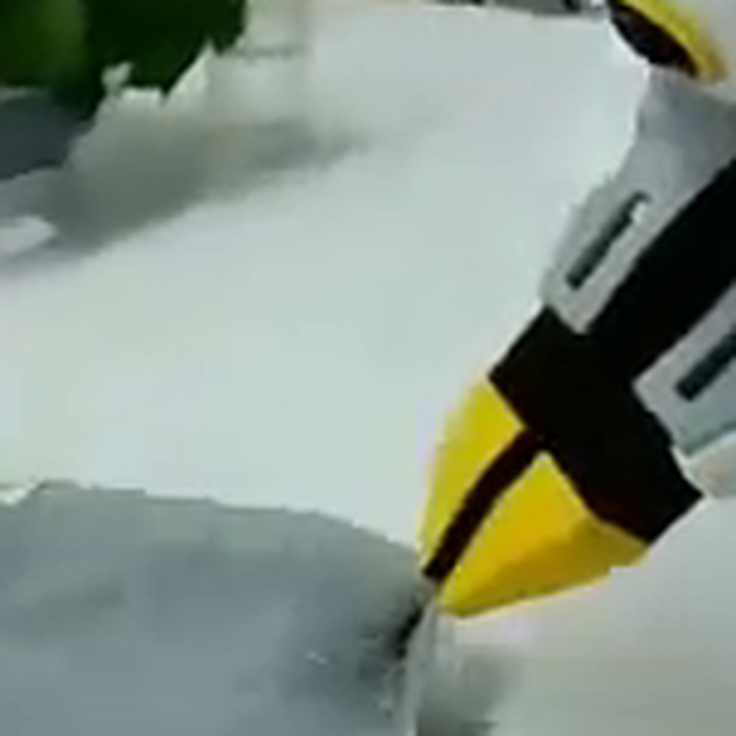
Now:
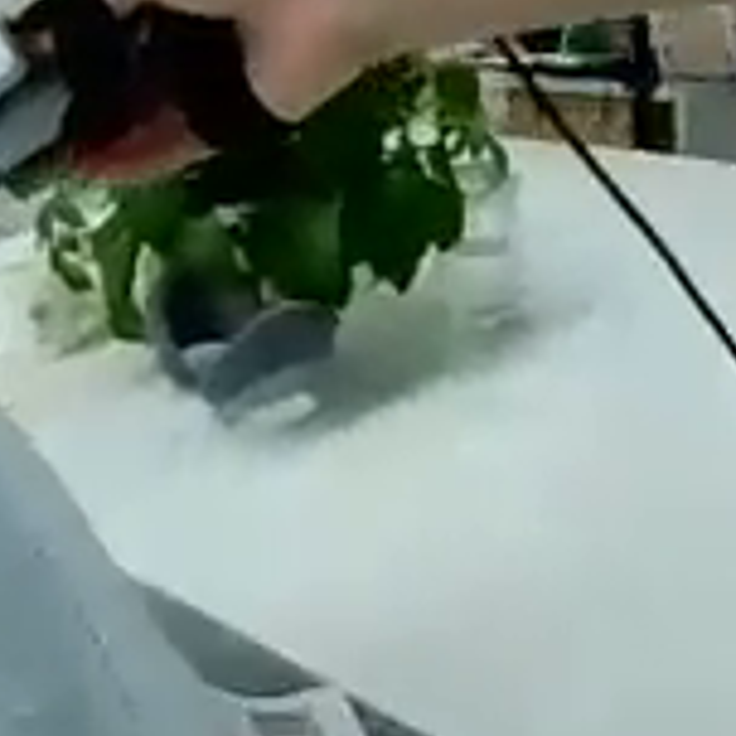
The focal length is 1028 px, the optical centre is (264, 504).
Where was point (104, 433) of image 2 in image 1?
out of view
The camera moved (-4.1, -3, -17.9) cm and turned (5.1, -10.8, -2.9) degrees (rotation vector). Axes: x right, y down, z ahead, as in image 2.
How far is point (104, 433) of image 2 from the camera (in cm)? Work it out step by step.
In image 1: out of view, so can't triangulate
Estimated depth ≈ 73.7 cm
